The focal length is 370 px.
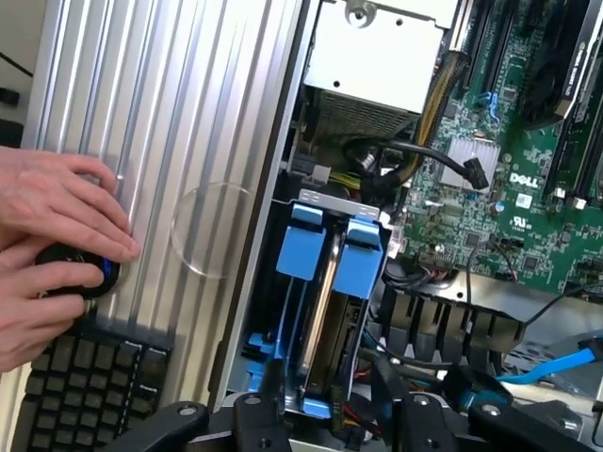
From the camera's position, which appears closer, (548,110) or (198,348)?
(548,110)

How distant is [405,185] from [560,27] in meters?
0.169

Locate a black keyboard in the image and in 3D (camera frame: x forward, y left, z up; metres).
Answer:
(86, 386), at (0.341, 0.200, -0.145)

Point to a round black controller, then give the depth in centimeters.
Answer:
(73,255), 31.6 centimeters

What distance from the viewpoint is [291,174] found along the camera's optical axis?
0.226 m

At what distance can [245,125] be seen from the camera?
13.93 inches

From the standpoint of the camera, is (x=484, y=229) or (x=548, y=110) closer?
(x=548, y=110)

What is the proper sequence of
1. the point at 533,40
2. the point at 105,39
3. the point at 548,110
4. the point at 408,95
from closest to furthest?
the point at 408,95 → the point at 548,110 → the point at 533,40 → the point at 105,39

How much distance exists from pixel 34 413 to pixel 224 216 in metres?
0.256

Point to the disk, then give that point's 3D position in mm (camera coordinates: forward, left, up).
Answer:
(363, 259), at (192, -32, -15)

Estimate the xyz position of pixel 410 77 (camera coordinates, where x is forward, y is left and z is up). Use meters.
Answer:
(0.184, -0.055, 0.076)

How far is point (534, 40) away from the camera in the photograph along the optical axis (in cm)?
32.1

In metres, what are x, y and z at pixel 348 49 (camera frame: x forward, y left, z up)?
(0.184, -0.024, 0.090)

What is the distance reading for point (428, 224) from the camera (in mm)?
335

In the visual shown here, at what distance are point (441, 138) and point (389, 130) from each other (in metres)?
0.119

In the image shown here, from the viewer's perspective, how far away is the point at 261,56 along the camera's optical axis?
0.349 meters

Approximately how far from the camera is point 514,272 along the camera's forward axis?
1.046 feet

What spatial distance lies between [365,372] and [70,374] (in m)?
0.275

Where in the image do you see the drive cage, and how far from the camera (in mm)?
[284,311], 228 mm

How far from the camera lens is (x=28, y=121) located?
35.3 centimetres

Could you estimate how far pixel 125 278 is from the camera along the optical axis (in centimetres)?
36.6
